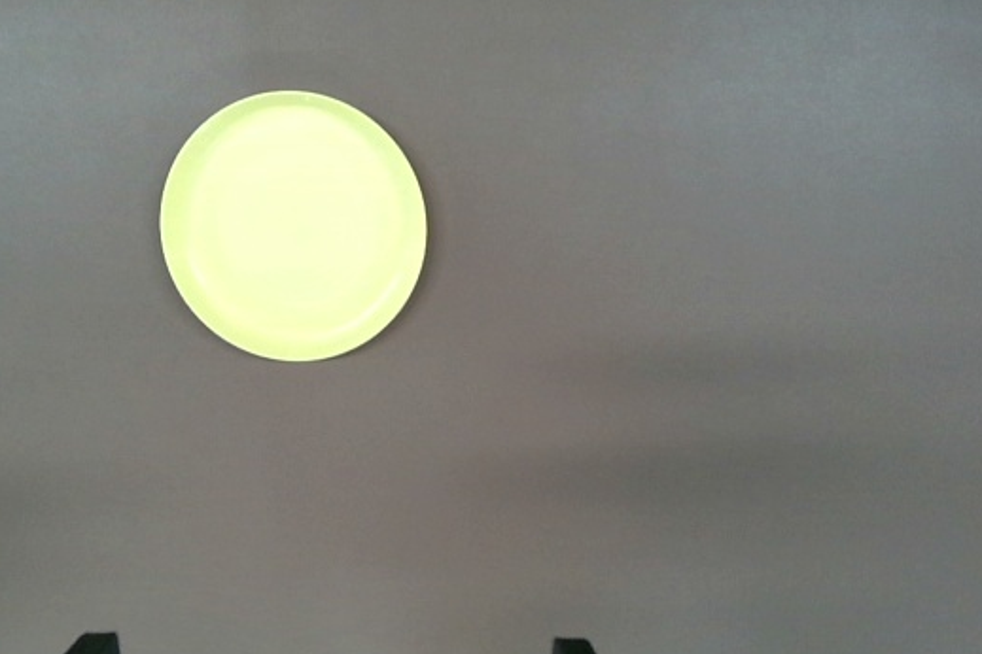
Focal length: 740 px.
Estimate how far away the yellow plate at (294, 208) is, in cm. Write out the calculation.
Physical size ≈ 18.5 cm
Opposite edges: (293, 91), (293, 360)
Size in the image = 360 - 91 = 269 px
Distance from the camera = focal length * physical size / size in the image = 740 * 18.5 / 269 = 50.9 cm
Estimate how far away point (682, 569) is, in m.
0.603
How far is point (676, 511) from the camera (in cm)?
58.8
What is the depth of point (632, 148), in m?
0.510
